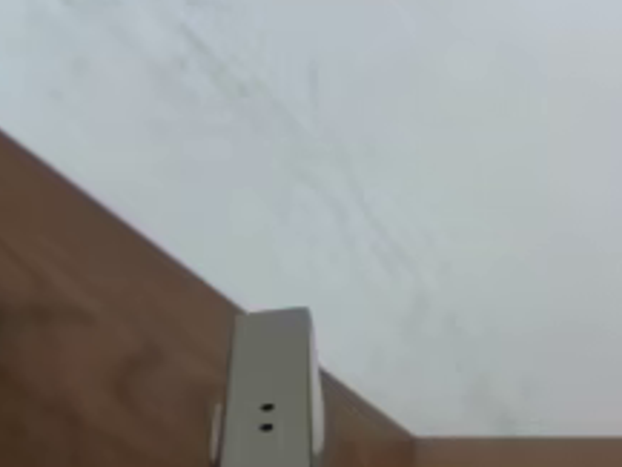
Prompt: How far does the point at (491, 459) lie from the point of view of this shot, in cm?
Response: 102.3

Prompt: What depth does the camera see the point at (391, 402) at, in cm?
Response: 95.8

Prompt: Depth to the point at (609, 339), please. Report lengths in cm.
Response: 70.2

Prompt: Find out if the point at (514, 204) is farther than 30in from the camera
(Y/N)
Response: N.

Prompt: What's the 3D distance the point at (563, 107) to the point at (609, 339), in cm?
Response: 33.6

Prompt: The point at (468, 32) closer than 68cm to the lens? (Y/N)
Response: Y.

